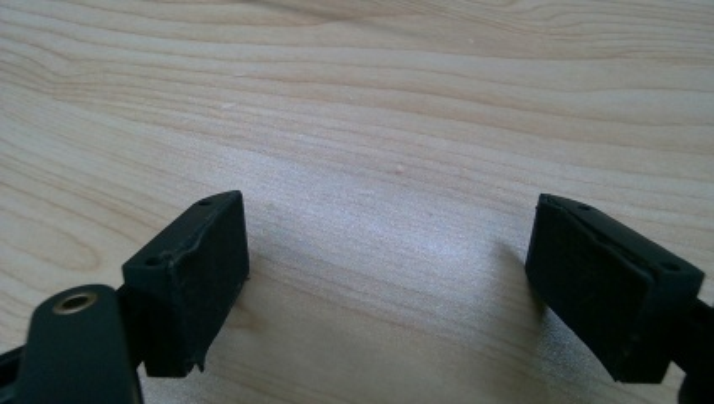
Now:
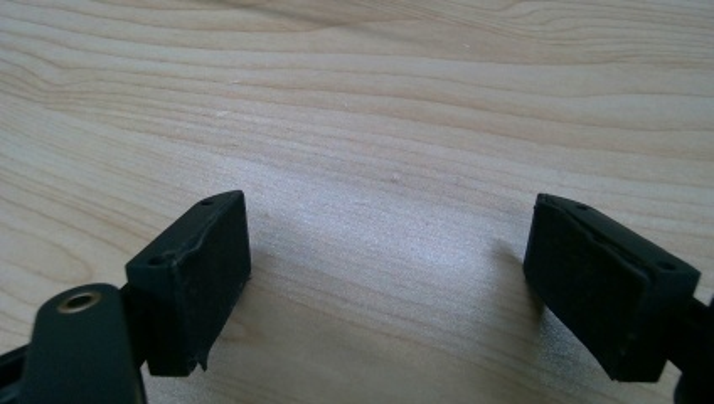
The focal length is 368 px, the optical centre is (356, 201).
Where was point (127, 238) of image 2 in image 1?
[134, 226]
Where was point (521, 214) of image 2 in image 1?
[523, 206]
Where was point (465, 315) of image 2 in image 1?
[468, 304]
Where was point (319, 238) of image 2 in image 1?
[323, 227]
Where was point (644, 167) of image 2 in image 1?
[646, 161]
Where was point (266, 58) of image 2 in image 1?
[272, 51]
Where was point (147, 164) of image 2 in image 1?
[154, 154]
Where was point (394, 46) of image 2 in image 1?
[399, 40]
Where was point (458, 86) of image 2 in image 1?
[462, 80]
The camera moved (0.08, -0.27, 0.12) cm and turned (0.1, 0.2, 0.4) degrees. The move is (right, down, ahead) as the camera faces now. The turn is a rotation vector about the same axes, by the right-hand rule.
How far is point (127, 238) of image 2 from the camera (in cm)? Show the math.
Same point in image 1: (134, 226)
Lens distortion: small
With the camera's turn undone = (134, 226) rotated by (-0.1, -0.2, -0.4) degrees = (132, 228)
Shift in y = 228 - 238 = -10 px
Pixels from centre = 228 - 201 = 27 px
Depth = (focal length * move down - pixels from centre * move ahead) / shift = (368 * (-0.27) - 27 * 0.12) / (-10) = (-99.36 - 3.24) / (-10) = -102.6 / (-10) = 10.3 cm
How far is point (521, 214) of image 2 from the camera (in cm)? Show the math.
Same point in image 1: (523, 206)
Lens distortion: small
With the camera's turn undone = (523, 206) rotated by (-0.1, -0.2, -0.4) degrees = (521, 205)
Shift in y = 205 - 214 = -9 px, too small to triangulate
Depth by eye: about 10.9 cm
